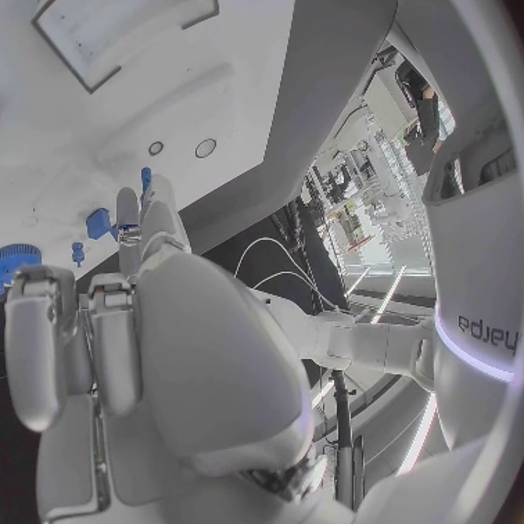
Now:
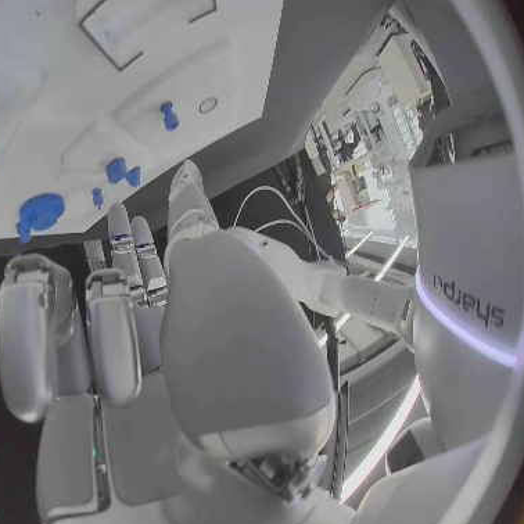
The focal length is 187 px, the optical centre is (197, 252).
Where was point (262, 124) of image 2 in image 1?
[263, 169]
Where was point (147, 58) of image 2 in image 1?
[130, 83]
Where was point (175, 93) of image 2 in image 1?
[166, 132]
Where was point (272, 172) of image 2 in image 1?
[269, 221]
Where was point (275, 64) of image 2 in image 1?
[279, 100]
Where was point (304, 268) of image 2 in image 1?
[310, 322]
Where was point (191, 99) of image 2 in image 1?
[187, 140]
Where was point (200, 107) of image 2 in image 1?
[196, 150]
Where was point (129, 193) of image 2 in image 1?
[114, 249]
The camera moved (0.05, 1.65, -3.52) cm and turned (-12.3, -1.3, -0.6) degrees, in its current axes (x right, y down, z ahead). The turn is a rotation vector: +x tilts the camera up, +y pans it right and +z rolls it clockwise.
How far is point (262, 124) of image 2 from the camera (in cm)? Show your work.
Match in image 1: (263, 169)
Lens distortion: too large to triangulate
Depth ≈ 29.9 cm
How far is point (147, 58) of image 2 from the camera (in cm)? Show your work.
Match in image 1: (130, 83)
Lens distortion: too large to triangulate
Depth ≈ 10.5 cm
